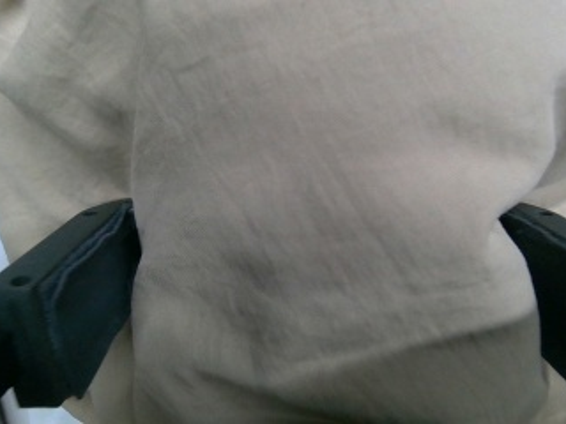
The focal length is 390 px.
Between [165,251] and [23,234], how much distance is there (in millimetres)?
49

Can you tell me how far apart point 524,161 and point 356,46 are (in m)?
0.04

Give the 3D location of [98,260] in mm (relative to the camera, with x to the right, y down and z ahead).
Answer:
(-37, 10, 76)

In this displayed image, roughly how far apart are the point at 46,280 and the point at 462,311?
0.233 feet

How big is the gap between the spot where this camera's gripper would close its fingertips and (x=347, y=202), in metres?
0.05

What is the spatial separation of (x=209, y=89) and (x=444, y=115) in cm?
4.4

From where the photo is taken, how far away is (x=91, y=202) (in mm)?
100

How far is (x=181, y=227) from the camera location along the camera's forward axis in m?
0.08

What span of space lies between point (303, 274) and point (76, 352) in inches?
1.71

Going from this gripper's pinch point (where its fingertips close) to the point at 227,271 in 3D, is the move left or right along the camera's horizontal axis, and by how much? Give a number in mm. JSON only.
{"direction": "left", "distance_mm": 21}

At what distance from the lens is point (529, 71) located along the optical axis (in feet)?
0.25

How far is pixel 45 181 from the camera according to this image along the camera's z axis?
100mm

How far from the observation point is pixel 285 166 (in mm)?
70

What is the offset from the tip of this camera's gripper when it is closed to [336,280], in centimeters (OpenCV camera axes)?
(-0.1, 0.5, -4.5)

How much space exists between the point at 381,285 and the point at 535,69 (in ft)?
0.18

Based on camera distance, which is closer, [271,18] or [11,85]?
[271,18]

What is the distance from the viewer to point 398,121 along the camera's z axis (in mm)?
68

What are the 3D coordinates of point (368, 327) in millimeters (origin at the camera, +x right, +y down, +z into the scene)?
(15, 20, 68)

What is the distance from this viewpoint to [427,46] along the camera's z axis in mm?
69

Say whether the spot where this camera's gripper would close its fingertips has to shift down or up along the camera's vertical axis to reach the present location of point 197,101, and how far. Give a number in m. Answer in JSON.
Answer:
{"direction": "up", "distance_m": 0.029}

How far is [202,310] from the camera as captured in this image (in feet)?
0.25

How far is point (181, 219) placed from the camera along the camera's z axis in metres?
0.08

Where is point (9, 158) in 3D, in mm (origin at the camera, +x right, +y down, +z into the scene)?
(-72, -14, 101)

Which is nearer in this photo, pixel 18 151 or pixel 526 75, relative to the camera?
pixel 526 75
